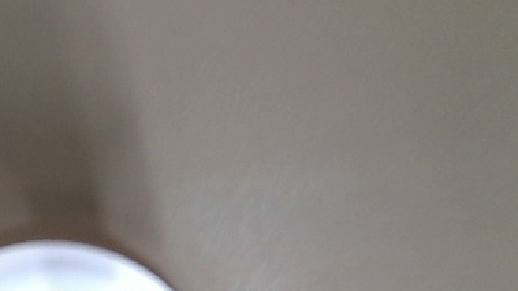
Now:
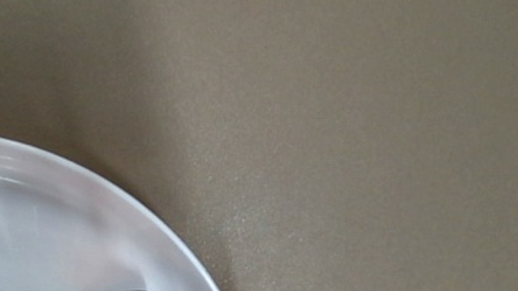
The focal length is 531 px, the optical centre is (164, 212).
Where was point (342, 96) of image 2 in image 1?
[282, 237]
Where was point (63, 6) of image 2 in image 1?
[137, 179]
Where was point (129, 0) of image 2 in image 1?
[172, 178]
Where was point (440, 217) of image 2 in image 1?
out of view
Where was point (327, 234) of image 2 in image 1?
out of view
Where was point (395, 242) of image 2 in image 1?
out of view
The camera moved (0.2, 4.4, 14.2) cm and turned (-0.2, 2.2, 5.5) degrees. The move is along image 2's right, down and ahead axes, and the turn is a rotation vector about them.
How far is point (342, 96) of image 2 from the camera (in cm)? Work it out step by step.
In image 1: (282, 237)
Lens distortion: small
Without the rotation = (282, 237) rotated by (0.2, -2.2, -5.5) degrees = (263, 225)
Disparity in y = 225 - 96 = 129 px
Pixels from centre = 225 - 212 = 13 px
Depth = (focal length * move down - pixels from centre * move ahead) / disparity = (531 * 4.4 - 13 * 14.2) / 129 = (2336.4 - 184.6) / 129 = 2151.8 / 129 = 16.7 cm
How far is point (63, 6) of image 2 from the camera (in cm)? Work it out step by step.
In image 1: (137, 179)
Lens distortion: small
Without the rotation = (137, 179) rotated by (0.2, -2.2, -5.5) degrees = (113, 181)
Disparity in y = 181 - 6 = 175 px
Pixels from centre = 181 - 212 = -31 px
Depth = (focal length * move down - pixels from centre * move ahead) / disparity = (531 * 4.4 - (-31) * 14.2) / 175 = (2336.4 - (-440.2)) / 175 = 2776.6 / 175 = 15.9 cm
